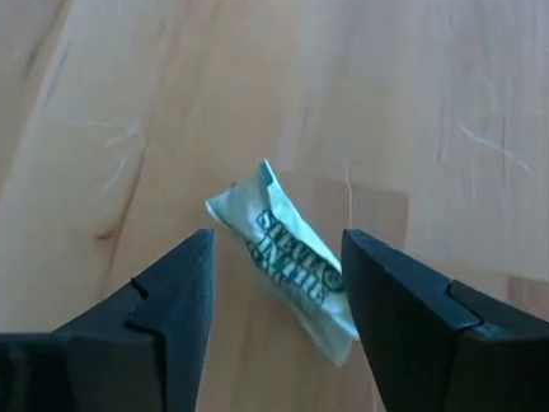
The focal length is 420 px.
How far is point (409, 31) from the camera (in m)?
0.146
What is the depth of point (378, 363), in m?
0.086
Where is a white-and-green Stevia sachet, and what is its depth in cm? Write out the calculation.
Position in the image: (254, 209)
Opposite edges: (237, 186), (351, 345)
Size in the image = sqrt((351 - 237)^2 + (345 - 186)^2) = 196 px
True size ≈ 5.6 cm
Depth = focal length * true size / size in the image = 420 * 5.6 / 196 = 12.0 cm
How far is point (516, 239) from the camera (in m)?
0.123
